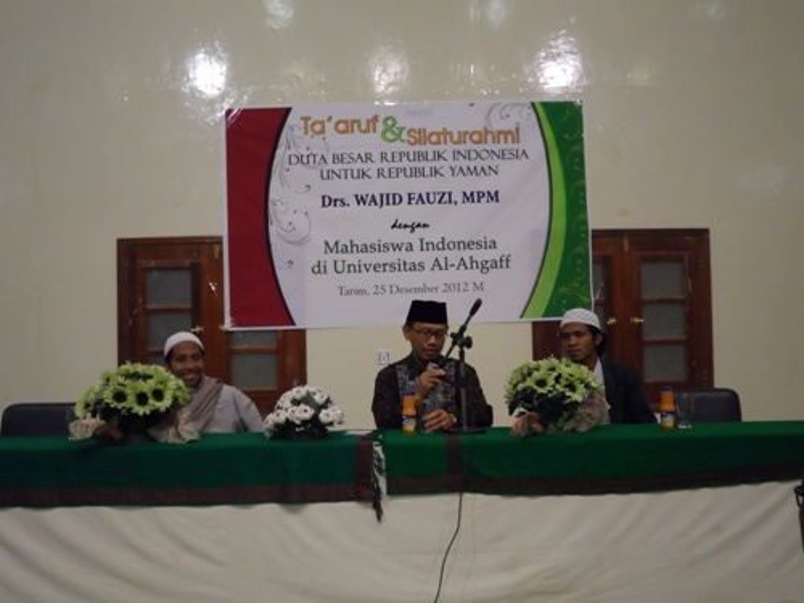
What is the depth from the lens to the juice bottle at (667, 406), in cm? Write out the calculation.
Opposite edges: (667, 387), (667, 430)
Actual size parallel to the image plane: about 16.7 cm
Size in pixels = 430 - 387 = 43 px
Focal length: about 840 px
Depth = focal length * actual size / size in pixels = 840 * 16.7 / 43 = 326.2 cm
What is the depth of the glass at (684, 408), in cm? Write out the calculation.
Opposite edges: (684, 392), (684, 429)
Actual size parallel to the image plane: about 14.6 cm
Size in pixels = 429 - 392 = 37 px
Depth = focal length * actual size / size in pixels = 840 * 14.6 / 37 = 331.5 cm
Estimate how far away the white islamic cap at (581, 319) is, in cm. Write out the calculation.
Opposite edges: (560, 319), (600, 324)
Actual size parallel to the image plane: about 17.7 cm
Size in pixels = sqrt((600 - 560)^2 + (324 - 319)^2) = 40 px
Depth = focal length * actual size / size in pixels = 840 * 17.7 / 40 = 371.7 cm
